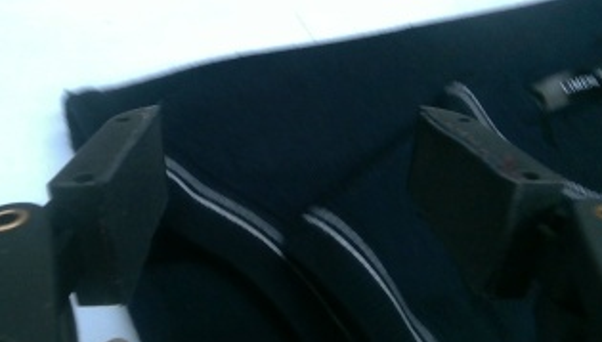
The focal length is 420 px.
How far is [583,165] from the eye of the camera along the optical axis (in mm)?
229

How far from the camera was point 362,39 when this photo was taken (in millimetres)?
251

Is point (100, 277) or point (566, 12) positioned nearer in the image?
point (100, 277)

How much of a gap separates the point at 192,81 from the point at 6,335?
6.75 inches

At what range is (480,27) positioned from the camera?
27.9cm

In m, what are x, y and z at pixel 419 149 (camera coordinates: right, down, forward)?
(0.029, -0.005, 0.105)

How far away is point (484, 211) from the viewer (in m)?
0.084

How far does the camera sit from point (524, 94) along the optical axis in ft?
0.790

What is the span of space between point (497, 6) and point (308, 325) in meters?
0.274

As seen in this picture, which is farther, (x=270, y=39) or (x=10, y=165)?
(x=270, y=39)

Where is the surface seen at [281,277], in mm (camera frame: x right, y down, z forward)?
(-7, 39, 151)

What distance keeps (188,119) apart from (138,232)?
10.9 cm

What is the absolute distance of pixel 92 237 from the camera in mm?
71

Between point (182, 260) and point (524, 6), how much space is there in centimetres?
30.0

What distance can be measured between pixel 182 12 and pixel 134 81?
0.061 m

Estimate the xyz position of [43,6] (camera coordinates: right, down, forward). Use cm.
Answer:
(-14.2, -9.1, 21.5)

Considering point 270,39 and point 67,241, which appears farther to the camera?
point 270,39

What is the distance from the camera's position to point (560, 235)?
0.244 ft

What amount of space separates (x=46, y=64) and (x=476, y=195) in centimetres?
20.2

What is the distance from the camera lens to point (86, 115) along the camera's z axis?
0.179 m

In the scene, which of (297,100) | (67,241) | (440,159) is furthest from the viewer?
(297,100)

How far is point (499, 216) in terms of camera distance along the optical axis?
3.15 inches

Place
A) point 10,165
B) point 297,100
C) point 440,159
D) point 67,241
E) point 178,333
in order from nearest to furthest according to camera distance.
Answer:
point 67,241 → point 440,159 → point 178,333 → point 10,165 → point 297,100
